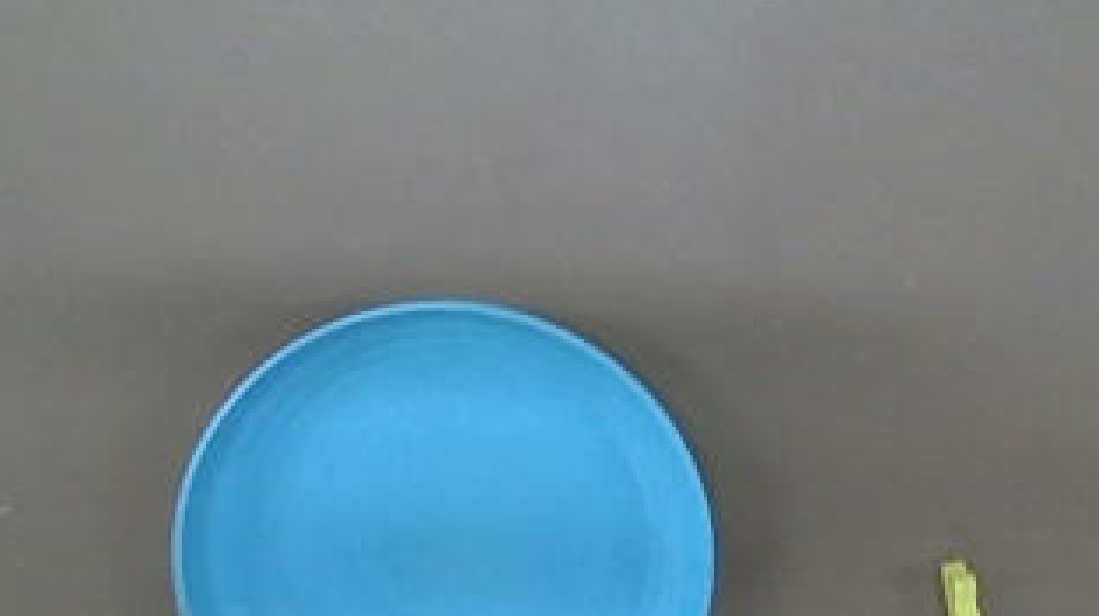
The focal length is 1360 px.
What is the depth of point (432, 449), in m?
0.512
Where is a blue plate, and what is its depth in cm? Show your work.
Position in the image: (446, 530)
Edge pixels: (173, 556), (712, 556)
Span in pixels = 712 - 173 = 539 px
True span ≈ 19.9 cm
Distance from the camera = focal length × true span / span in pixels = 1360 × 19.9 / 539 = 50.2 cm
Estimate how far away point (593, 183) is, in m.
0.495
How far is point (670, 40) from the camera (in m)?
0.484
